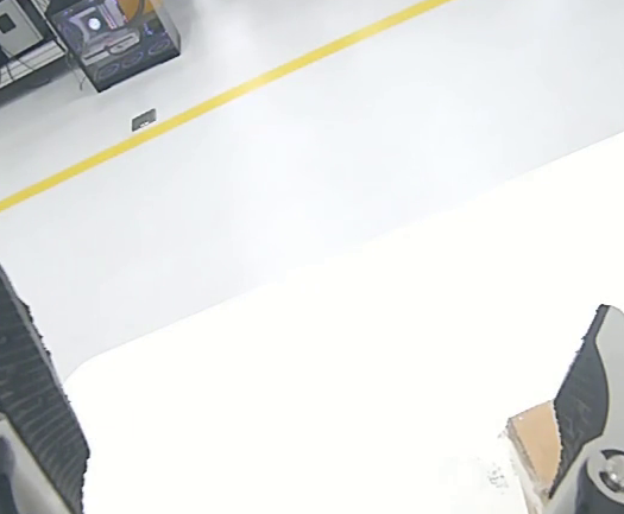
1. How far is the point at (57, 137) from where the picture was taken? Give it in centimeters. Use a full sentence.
Relative to the camera, the point at (57, 137) sits at a depth of 256.8 centimeters.
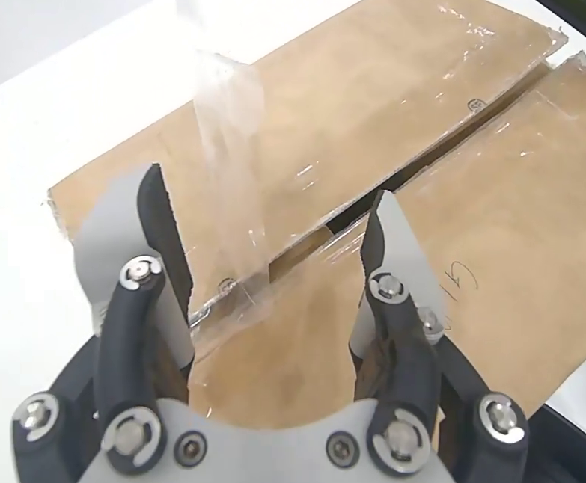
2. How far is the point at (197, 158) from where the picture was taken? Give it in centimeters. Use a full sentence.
Relative to the camera, the point at (197, 158) sits at a depth of 19.7 centimeters.
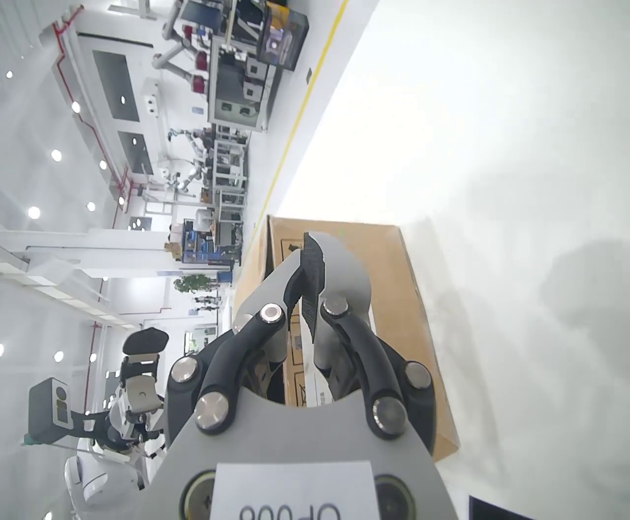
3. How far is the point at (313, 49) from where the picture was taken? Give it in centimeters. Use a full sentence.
Relative to the camera, the point at (313, 49) sits at a depth of 202.9 centimeters.
